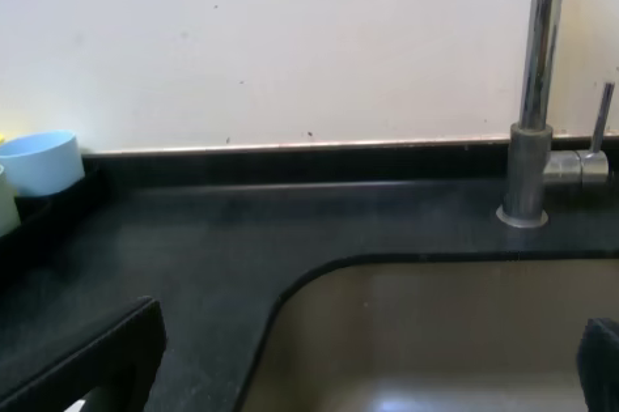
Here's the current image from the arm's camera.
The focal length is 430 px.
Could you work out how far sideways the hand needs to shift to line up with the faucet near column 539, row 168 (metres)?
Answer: right 0.145 m
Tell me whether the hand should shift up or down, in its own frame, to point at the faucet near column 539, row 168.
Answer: down
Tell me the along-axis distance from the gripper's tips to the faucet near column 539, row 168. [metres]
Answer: approximately 0.274 m
